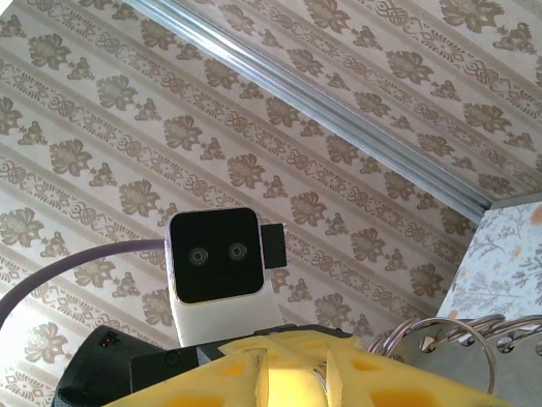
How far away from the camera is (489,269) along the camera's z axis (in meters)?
0.630

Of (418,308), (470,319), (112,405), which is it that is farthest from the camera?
(418,308)

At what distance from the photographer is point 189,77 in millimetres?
764

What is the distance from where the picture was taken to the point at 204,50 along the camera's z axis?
30.44 inches

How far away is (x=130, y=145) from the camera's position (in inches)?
28.98

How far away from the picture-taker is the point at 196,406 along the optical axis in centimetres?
7.2

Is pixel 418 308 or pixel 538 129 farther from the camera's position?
pixel 418 308

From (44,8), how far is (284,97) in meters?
0.456

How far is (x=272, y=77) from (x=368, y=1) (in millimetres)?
289

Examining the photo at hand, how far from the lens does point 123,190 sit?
2.379 feet

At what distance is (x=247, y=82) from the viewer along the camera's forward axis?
2.548ft

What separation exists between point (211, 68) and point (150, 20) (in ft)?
0.469

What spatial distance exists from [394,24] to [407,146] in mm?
302

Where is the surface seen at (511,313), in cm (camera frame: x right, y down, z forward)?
(33.2, 15.1, 53.4)

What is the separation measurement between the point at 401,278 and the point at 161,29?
65.4 centimetres

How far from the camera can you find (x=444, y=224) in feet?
2.594

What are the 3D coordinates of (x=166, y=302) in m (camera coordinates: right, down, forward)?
(-0.182, 0.173, 0.710)

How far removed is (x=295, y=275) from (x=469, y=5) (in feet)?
1.641

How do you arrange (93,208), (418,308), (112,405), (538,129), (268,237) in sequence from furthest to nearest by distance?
(418,308)
(93,208)
(538,129)
(268,237)
(112,405)

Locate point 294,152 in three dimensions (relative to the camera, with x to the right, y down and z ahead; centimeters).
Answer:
(4.5, -9.6, 77.2)

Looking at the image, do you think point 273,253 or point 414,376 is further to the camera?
point 273,253

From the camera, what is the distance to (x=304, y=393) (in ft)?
0.339

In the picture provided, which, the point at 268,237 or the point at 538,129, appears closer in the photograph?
the point at 268,237
